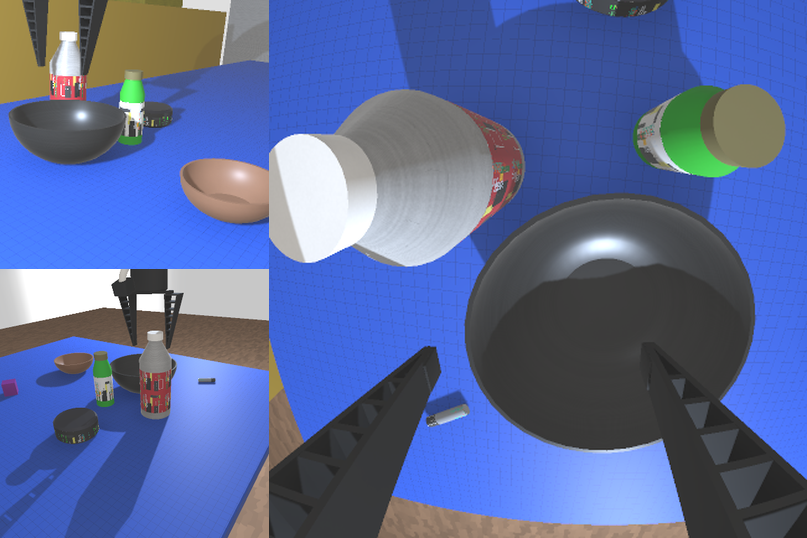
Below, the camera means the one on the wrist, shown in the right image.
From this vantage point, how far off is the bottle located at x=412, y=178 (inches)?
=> ~3.7 in
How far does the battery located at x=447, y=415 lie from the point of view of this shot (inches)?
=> ~11.4 in
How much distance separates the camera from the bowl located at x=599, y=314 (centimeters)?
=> ~25.6 cm
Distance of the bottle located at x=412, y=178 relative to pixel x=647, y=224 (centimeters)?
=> ~15.9 cm
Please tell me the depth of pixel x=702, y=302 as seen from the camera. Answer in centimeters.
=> ~22.6 cm
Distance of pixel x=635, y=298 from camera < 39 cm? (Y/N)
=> Y
